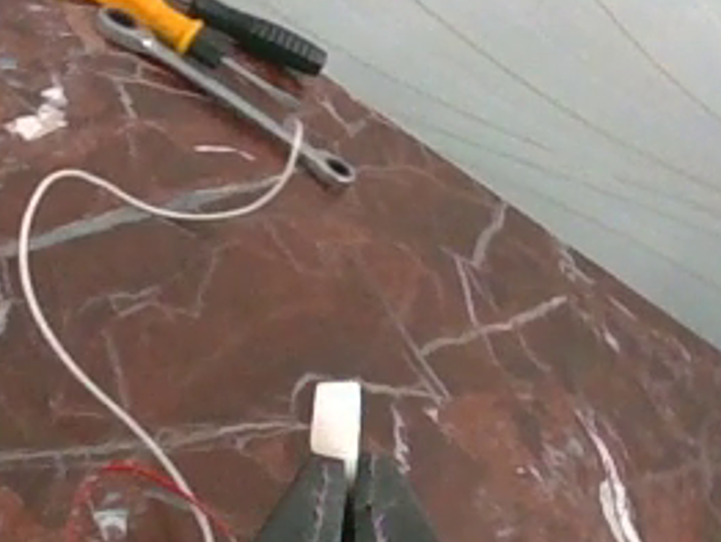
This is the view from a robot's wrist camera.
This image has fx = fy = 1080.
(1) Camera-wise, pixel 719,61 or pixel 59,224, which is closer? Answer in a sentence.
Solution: Pixel 59,224 is nearer.
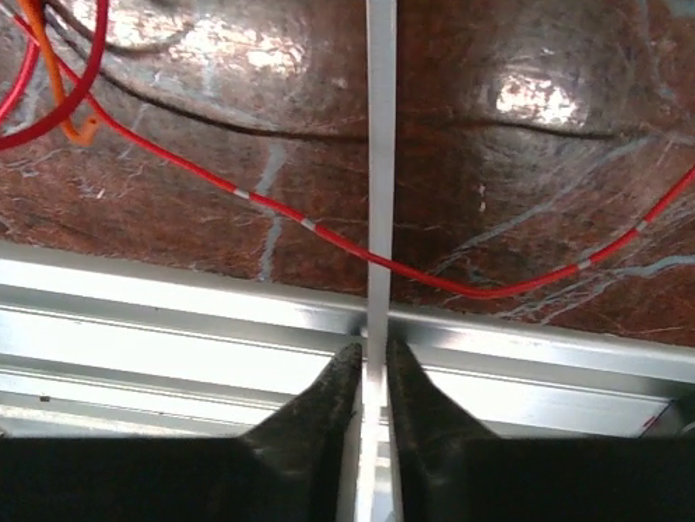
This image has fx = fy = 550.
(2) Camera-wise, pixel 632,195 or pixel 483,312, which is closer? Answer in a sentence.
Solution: Pixel 632,195 is nearer.
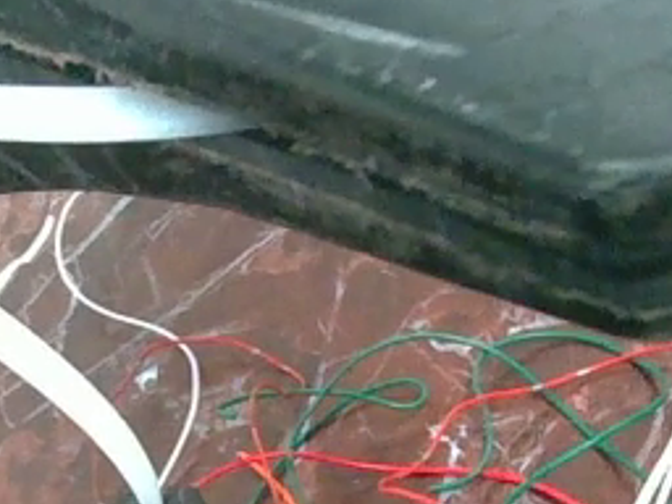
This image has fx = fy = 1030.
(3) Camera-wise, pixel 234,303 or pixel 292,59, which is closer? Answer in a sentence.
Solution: Pixel 292,59 is nearer.
